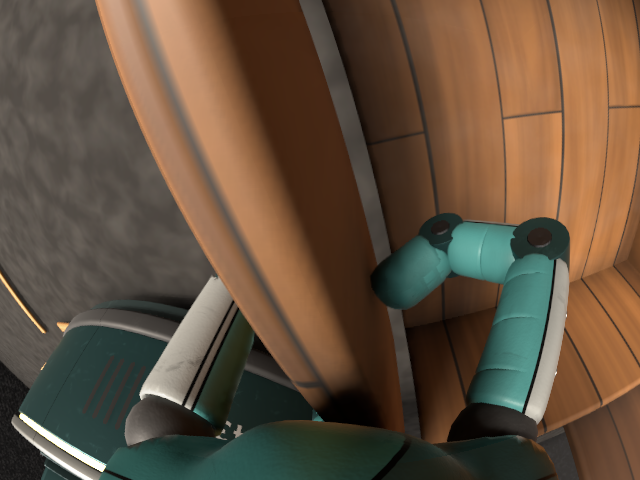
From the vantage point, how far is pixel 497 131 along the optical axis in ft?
0.465

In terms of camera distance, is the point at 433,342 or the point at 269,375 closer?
the point at 433,342

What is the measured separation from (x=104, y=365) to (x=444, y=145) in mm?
332

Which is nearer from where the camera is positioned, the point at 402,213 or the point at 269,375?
the point at 402,213

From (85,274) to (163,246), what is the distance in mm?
187

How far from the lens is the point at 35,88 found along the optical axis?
185 millimetres

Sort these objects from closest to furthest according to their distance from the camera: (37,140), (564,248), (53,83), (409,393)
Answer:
(564,248) → (53,83) → (37,140) → (409,393)

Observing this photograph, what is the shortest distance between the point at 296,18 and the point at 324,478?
0.110 m

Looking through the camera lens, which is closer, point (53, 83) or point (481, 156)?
point (481, 156)

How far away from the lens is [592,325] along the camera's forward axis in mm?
157

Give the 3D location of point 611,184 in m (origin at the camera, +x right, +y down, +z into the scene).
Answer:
(0.232, -0.044, 0.145)

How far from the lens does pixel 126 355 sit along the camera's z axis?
220mm

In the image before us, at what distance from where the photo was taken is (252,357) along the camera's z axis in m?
0.267

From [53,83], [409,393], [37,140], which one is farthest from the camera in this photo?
[409,393]

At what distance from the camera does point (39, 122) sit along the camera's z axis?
0.209 m

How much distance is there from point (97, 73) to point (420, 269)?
312 mm

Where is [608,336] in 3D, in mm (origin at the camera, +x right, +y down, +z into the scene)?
(232, 78, 142)

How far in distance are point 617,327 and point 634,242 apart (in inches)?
3.95

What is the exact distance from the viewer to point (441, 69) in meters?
0.127

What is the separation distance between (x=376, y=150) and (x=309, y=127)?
0.117 metres

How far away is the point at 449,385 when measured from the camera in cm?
17.8

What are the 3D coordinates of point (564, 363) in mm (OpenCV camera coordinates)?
(182, 92, 148)

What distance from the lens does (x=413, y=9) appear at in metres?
0.111
